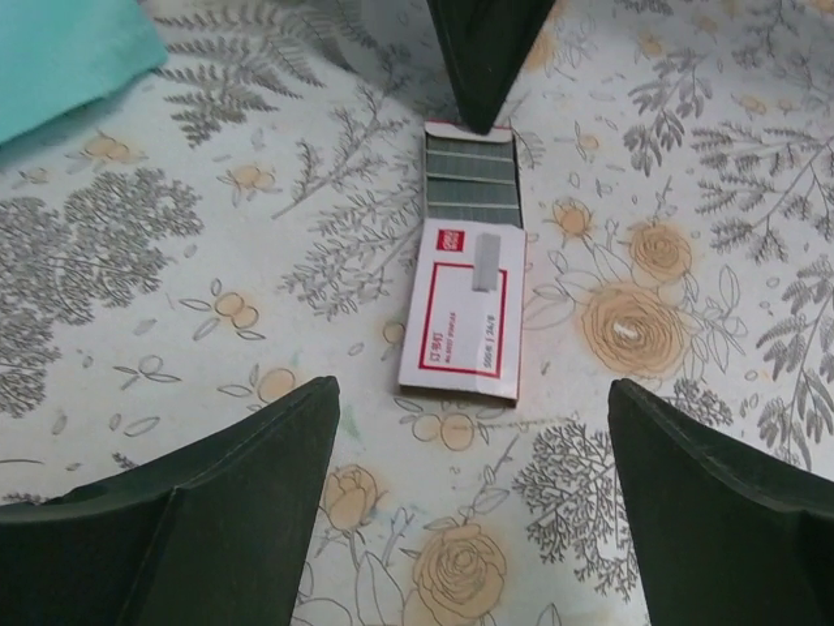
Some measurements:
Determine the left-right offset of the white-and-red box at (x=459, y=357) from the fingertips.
For the fingers to line up with the white-and-red box, the hand should shift 6 millimetres left.
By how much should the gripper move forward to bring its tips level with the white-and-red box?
Along the gripper's pointing direction, the white-and-red box lies ahead of the fingertips by 26 millimetres.
